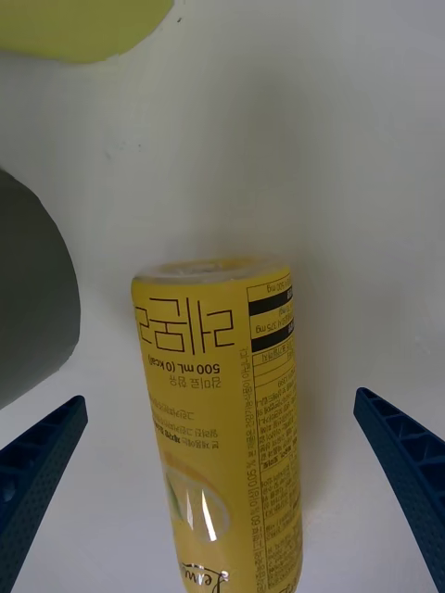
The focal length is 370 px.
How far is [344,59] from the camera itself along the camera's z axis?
5.22 inches

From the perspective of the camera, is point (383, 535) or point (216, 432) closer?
point (216, 432)

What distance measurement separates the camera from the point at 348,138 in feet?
0.457

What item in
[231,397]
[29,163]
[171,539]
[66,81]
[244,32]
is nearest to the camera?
[231,397]

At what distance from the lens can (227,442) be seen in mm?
130

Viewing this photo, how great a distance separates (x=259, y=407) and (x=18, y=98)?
224 mm

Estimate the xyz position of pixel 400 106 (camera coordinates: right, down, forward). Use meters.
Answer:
(0.064, -0.068, 0.129)

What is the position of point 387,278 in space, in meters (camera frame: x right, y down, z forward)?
(0.067, -0.008, 0.146)

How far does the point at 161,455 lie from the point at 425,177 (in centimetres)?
14.9

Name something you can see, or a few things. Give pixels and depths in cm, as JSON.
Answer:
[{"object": "bottle", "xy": [222, 426], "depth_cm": 12.8}]

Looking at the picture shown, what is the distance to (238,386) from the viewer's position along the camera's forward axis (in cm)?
12.5

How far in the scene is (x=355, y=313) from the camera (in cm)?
15.6

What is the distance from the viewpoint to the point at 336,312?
160 millimetres

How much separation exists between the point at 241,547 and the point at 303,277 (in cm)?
11.4

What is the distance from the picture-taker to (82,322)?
0.793ft

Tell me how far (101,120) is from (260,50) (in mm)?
92

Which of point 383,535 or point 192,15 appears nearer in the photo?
point 192,15

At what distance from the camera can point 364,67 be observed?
13.0cm
